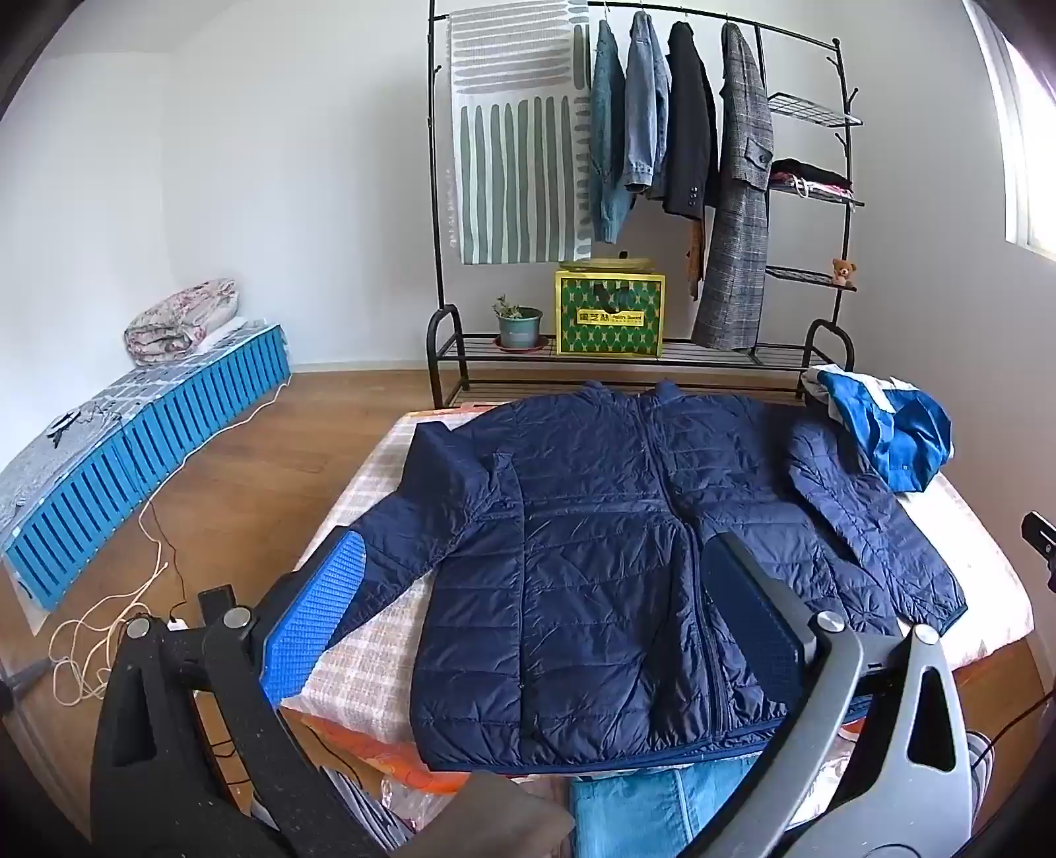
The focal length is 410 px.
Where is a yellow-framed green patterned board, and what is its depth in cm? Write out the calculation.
Pixel: (610, 314)
Endpoints: (555, 312), (663, 317)
Size in pixels = √((663 − 555)² + (317 − 312)²) = 108 px
Actual size ≈ 35.9 cm
Depth = focal length × actual size / size in pixels = 410 × 35.9 / 108 = 136.3 cm
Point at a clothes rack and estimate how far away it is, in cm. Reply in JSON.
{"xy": [441, 352], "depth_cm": 148.3}
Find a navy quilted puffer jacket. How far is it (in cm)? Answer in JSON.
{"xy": [577, 645], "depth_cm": 37.1}
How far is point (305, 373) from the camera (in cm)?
207.8
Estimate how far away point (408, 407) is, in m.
1.656
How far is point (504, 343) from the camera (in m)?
1.440
